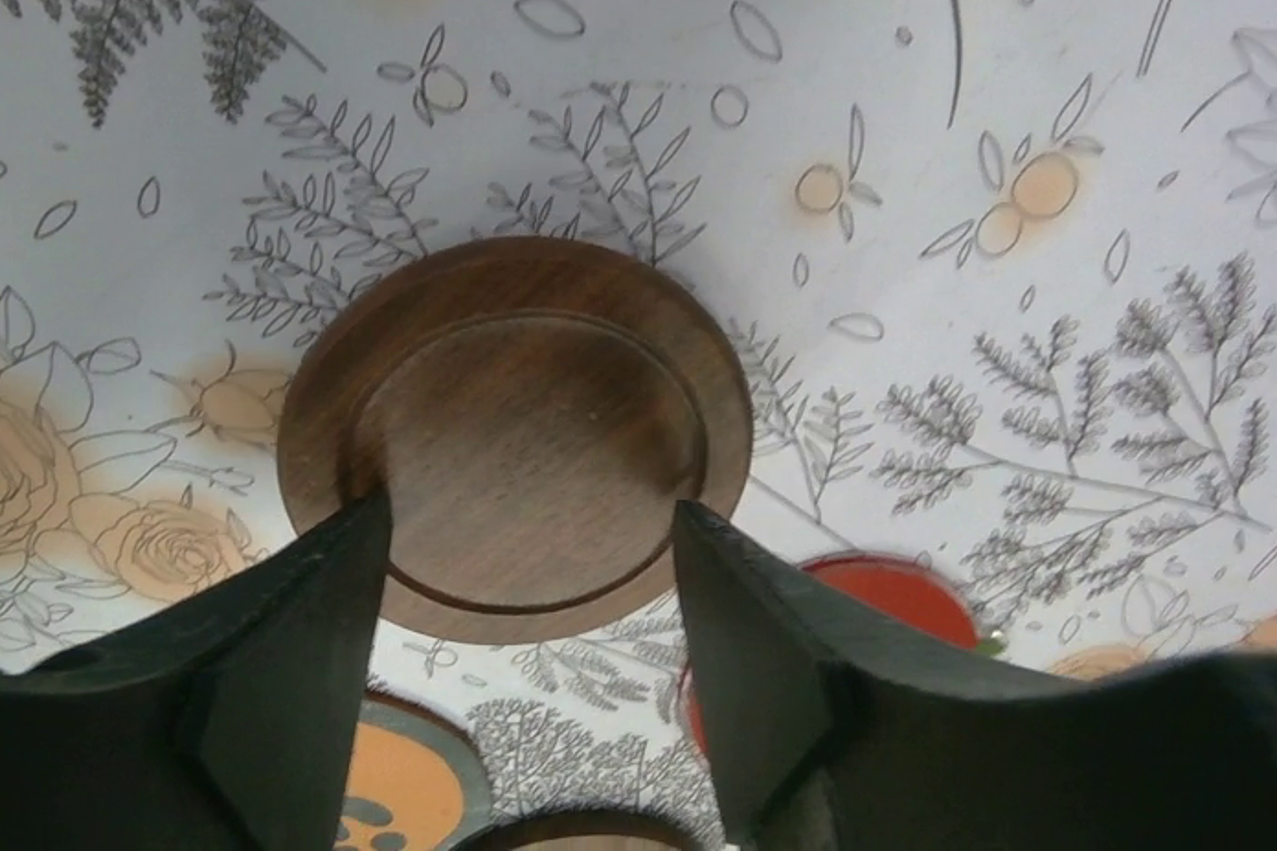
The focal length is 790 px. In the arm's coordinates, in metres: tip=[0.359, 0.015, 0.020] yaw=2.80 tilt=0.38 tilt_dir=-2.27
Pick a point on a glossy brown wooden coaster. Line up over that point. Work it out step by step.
Glossy brown wooden coaster: pixel (520, 386)
Where the gripper would land: (524, 507)
Offset right in the image ≈ -0.001 m
Offset up in the image ≈ 0.026 m
Image right, in the arm's axes = (cos(yaw), sin(yaw)) = (cos(2.80), sin(2.80)) = (-0.942, 0.335)
Image up, in the arm's axes = (-sin(yaw), cos(yaw)) = (-0.335, -0.942)
Move = offset right · image right + offset up · image up = -0.001 · (-0.942, 0.335) + 0.026 · (-0.335, -0.942) = (-0.008, -0.025) m
Goal = tip + move = (0.359, 0.015) + (-0.008, -0.025) = (0.351, -0.010) m
Length of the move = √((-0.008)² + (-0.025)²) = 0.026 m
Lined up already (within 0.02 m)? 0.026 ≥ 0.02, so no
